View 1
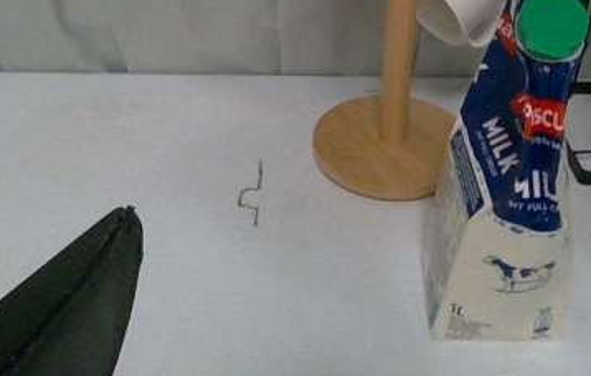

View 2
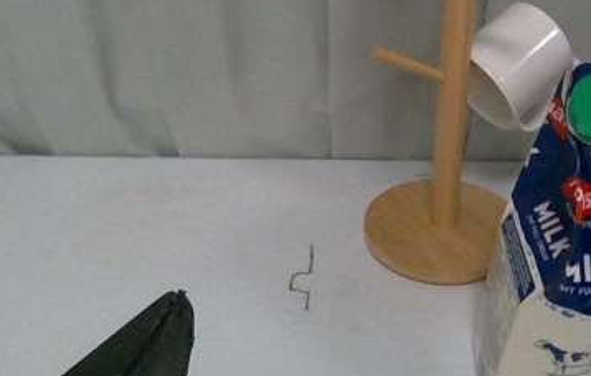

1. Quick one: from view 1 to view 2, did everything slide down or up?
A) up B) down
B
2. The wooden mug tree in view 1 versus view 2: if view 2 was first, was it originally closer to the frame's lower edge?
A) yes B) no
A
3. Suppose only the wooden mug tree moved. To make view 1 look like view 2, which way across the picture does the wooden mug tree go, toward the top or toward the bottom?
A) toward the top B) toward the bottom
B
